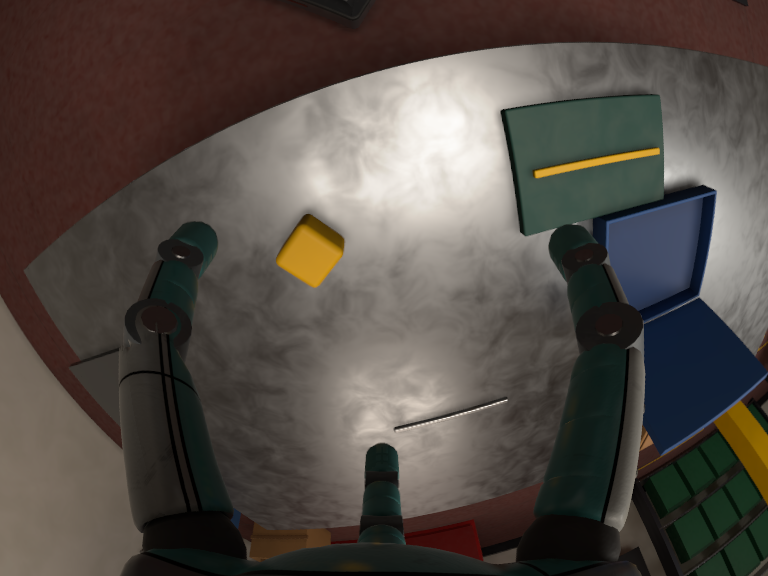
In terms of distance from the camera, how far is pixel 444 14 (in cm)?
84.5

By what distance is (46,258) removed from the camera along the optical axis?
1.197 ft

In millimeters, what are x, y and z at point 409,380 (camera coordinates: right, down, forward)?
(41, 150, 523)

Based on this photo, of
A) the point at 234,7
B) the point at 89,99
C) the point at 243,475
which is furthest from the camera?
the point at 89,99

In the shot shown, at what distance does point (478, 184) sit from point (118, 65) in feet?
4.70

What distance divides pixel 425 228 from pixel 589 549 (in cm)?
38.2

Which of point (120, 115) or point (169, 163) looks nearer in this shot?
point (169, 163)

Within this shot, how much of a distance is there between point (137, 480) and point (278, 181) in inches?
14.29

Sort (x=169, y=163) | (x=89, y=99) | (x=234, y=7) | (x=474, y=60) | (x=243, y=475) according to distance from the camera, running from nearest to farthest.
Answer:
(x=474, y=60) → (x=169, y=163) → (x=243, y=475) → (x=234, y=7) → (x=89, y=99)

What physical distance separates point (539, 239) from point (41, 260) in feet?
2.70

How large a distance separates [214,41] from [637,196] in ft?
4.21

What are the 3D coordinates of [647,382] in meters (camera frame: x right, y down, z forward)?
(0.402, 0.144, 0.381)

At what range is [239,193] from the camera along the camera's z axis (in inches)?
14.14

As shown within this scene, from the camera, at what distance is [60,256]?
14.47 inches

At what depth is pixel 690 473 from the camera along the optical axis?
266.9 centimetres

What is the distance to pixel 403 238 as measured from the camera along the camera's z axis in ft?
1.32

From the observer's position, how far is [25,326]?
1338mm

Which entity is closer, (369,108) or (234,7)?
(369,108)

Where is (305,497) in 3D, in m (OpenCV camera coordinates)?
(-0.205, 0.547, 0.733)

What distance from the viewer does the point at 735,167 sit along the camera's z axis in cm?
34.9

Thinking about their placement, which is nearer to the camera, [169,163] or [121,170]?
[169,163]

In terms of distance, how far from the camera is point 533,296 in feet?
1.50

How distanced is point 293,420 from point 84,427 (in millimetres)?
2617
